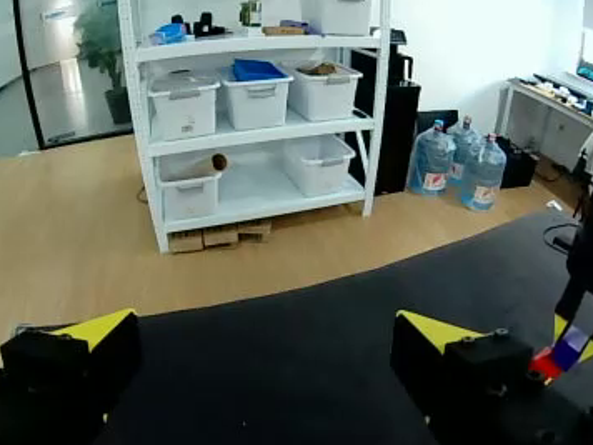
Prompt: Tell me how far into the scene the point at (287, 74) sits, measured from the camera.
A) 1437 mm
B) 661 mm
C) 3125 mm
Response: A

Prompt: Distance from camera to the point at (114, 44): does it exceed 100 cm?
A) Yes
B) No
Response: A

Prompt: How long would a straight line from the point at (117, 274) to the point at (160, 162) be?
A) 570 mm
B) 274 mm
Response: A

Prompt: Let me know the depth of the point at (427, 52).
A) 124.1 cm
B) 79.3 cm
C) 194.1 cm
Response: C

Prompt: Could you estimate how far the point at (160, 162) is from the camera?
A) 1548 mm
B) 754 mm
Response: A

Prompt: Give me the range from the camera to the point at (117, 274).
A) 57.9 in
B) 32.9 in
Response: A

